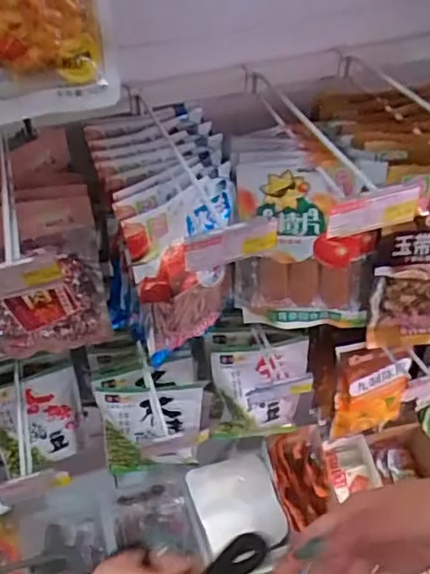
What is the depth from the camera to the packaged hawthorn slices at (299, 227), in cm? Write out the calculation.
Edges: (297, 160), (297, 328)
Actual span parallel to the image plane ≈ 19.6 cm
Span in the image = 328 - 160 = 168 px
Focal length ≈ 580 px
Depth = focal length × actual span / span in the image = 580 × 19.6 / 168 = 67.7 cm
